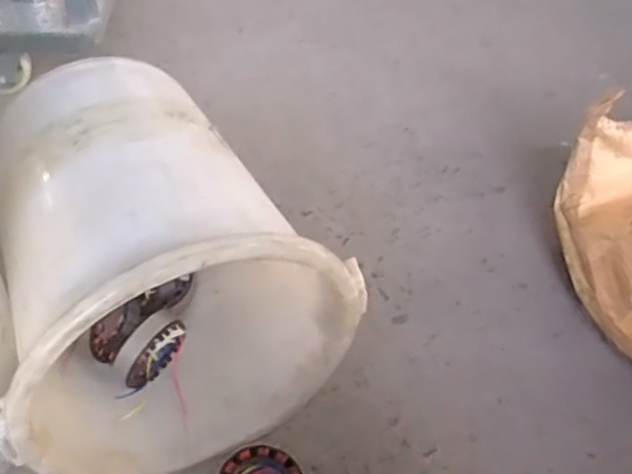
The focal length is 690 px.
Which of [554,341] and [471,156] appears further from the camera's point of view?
[471,156]

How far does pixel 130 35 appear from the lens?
5.038 feet

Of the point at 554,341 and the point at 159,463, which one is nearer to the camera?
the point at 159,463

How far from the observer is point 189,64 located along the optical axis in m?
1.469

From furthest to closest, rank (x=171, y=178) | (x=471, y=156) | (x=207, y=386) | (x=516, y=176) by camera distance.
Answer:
(x=471, y=156)
(x=516, y=176)
(x=207, y=386)
(x=171, y=178)

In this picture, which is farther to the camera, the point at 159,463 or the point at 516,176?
the point at 516,176

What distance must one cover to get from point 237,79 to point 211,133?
0.529m

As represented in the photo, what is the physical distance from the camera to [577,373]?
1.108 m

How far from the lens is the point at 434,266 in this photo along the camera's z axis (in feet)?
3.895

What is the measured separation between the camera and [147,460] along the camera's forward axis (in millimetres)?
911

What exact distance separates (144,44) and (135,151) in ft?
2.750

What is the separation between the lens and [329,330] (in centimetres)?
92.1

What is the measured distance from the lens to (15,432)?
723 millimetres

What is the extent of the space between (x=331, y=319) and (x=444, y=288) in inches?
11.93

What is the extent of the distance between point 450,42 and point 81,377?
3.395 ft

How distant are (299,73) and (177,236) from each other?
2.627 ft

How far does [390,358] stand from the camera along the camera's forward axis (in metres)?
1.122

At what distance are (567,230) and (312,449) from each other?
55.2cm

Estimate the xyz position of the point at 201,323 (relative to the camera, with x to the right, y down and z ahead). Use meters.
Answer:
(-0.175, 0.131, 1.056)

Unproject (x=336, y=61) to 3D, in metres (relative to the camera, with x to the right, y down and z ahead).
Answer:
(0.045, -0.384, 1.503)

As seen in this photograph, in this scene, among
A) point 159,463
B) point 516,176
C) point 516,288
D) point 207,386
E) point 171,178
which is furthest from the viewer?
point 516,176

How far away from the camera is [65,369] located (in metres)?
0.924

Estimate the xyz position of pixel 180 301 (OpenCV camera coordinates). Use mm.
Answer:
(-208, 99, 1056)
